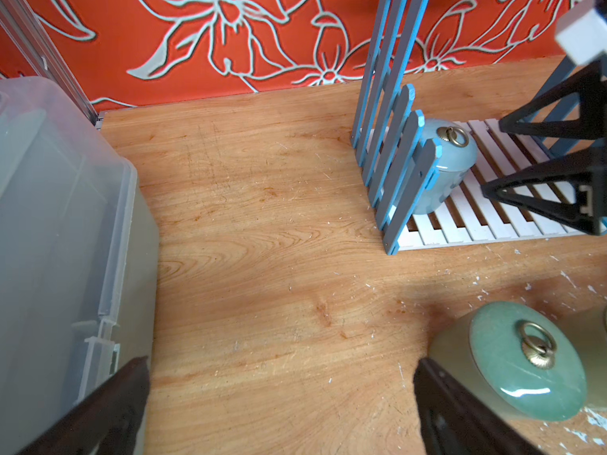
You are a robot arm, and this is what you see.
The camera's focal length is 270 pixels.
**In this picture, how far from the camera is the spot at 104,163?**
About 23.4 centimeters.

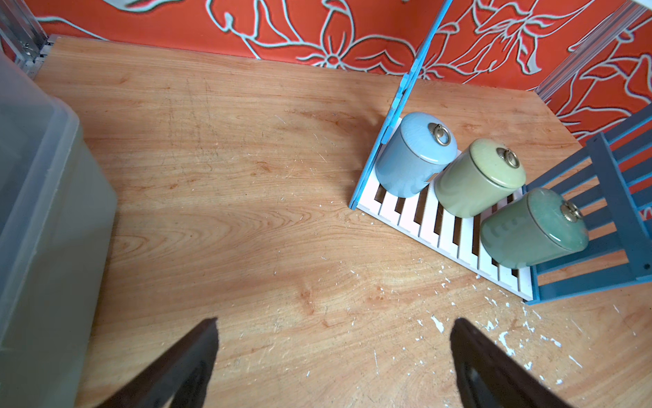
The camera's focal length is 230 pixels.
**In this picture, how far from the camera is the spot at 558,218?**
About 27.4 centimeters.

